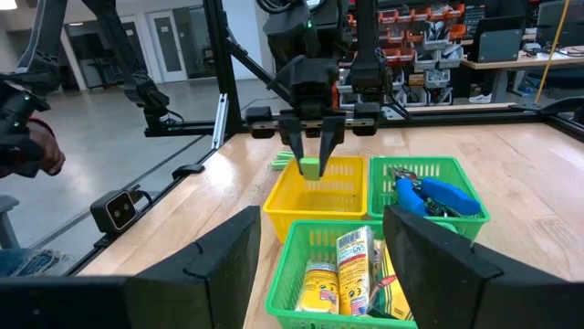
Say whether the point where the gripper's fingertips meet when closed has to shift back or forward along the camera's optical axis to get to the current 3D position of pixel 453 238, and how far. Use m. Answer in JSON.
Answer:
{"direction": "back", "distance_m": 0.033}

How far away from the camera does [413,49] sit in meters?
2.128

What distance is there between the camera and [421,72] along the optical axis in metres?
2.218

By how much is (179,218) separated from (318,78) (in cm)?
28.7

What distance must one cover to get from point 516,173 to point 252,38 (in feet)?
14.414

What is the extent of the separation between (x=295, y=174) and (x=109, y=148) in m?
3.768

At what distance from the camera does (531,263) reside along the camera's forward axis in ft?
0.970

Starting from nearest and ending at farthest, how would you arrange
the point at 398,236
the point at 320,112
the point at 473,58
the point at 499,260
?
the point at 499,260 → the point at 398,236 → the point at 320,112 → the point at 473,58

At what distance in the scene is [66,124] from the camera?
15.390 feet

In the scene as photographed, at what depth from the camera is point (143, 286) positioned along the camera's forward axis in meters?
0.039

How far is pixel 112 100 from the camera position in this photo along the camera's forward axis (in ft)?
16.702

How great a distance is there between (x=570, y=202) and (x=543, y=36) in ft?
8.045

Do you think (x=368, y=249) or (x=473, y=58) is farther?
(x=473, y=58)

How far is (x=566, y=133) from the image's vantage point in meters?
0.574

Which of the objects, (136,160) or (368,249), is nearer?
(368,249)

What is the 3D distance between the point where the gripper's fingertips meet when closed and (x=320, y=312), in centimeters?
13.6

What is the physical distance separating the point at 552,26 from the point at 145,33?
4.943m

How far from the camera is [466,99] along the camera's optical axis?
2266mm

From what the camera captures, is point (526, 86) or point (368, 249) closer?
point (368, 249)

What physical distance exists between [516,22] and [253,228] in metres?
2.471

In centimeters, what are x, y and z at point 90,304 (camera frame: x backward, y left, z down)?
(-3.6, 2.4, 1.7)

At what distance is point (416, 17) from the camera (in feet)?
6.655

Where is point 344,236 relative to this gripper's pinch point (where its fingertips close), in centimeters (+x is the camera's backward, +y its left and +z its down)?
(-18.1, -4.2, 4.9)

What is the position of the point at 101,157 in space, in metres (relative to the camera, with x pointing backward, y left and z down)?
(-3.256, 2.094, -0.100)

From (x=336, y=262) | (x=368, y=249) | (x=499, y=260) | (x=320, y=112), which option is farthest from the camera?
(x=320, y=112)

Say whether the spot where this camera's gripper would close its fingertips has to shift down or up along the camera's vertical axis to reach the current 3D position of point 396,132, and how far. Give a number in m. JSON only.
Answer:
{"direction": "up", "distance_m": 0.097}

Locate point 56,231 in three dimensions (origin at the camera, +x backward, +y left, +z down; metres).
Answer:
(-2.002, 1.604, 0.443)
